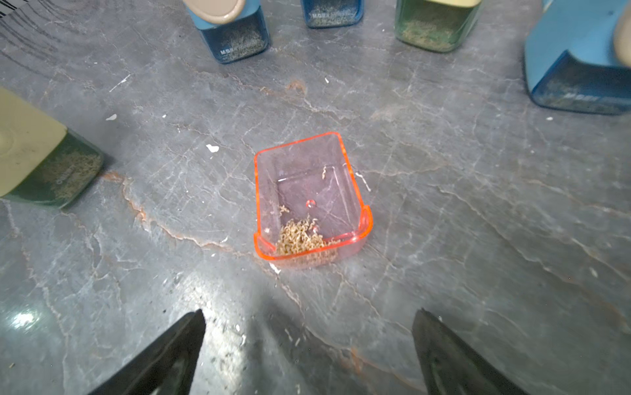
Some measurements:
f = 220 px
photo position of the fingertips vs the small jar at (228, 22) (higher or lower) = Lower.
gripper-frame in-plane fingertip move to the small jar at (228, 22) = Left by 6.5 centimetres; up by 12.5 centimetres.
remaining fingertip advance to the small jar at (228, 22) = 14.9 centimetres.
